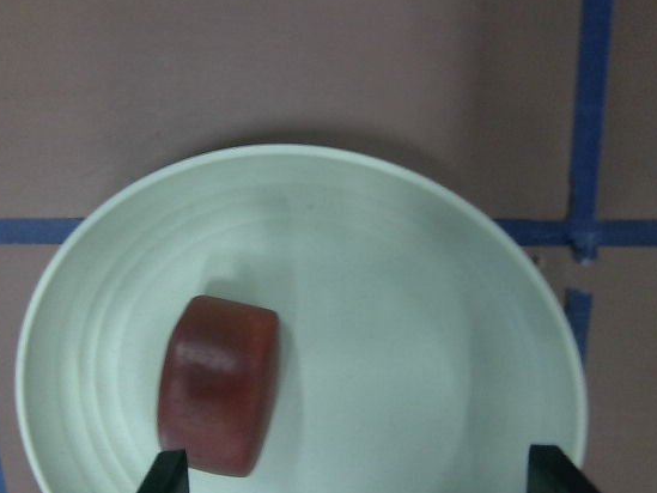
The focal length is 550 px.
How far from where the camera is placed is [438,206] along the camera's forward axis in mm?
178

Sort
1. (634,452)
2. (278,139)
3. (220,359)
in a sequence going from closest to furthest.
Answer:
(220,359), (278,139), (634,452)

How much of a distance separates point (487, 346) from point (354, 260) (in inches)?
2.26

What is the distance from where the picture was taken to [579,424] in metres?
0.188

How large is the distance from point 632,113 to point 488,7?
0.060 metres

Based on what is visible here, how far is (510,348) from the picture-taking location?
0.647 ft

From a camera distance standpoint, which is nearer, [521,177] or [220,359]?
[220,359]

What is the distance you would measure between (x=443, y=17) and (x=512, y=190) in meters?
0.064

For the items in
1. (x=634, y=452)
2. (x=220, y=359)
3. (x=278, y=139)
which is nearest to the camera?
(x=220, y=359)

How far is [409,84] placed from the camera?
7.57 inches

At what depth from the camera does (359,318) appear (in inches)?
8.18

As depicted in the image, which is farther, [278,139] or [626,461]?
[626,461]

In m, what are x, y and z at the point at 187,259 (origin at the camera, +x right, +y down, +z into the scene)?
(-0.052, 0.005, 0.203)

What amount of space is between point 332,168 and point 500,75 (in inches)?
2.64

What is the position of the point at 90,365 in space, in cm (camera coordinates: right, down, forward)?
(-9.2, 4.6, 21.0)

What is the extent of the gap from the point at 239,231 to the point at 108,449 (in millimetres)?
105

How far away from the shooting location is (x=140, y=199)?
17.9 cm

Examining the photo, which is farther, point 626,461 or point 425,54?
point 626,461

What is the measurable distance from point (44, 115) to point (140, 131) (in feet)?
0.116

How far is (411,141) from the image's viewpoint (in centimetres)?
19.7

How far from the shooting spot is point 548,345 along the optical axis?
18.7cm

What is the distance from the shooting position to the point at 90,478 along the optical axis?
21.3 cm

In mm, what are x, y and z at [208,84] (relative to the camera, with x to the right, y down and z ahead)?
(-42, -56, 194)
